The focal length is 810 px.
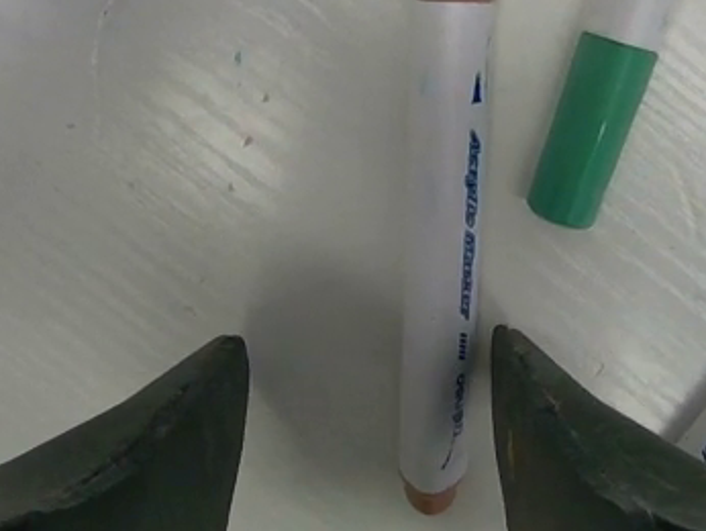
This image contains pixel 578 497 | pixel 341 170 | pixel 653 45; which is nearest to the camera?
pixel 578 497

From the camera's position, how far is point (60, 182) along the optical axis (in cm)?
14.9

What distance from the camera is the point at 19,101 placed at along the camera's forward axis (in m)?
0.145

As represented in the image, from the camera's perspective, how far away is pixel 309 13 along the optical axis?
0.133 metres

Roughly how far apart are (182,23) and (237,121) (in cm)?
1.9

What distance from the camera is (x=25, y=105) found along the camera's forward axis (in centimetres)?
14.5

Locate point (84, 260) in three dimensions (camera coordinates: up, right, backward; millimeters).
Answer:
(1, -50, -154)

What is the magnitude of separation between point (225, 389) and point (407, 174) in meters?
0.047

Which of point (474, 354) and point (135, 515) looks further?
point (474, 354)

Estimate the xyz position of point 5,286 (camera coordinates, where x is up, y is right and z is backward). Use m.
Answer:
(-0.004, -0.067, -0.158)

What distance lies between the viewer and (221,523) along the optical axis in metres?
0.126

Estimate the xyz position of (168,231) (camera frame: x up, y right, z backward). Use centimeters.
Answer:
(0.6, -3.4, -14.9)

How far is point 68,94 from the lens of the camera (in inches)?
5.63

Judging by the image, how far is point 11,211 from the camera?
15.2 cm

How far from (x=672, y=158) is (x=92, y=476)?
101 mm

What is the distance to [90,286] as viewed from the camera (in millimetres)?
155

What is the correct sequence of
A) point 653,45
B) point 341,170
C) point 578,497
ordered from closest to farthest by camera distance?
point 578,497
point 653,45
point 341,170

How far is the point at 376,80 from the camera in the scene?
0.442 ft

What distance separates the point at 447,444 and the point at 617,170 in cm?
5.9

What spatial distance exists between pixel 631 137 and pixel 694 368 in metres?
0.045

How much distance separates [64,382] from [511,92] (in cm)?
10.3

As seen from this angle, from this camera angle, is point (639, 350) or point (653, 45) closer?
point (653, 45)

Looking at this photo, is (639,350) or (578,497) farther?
(639,350)
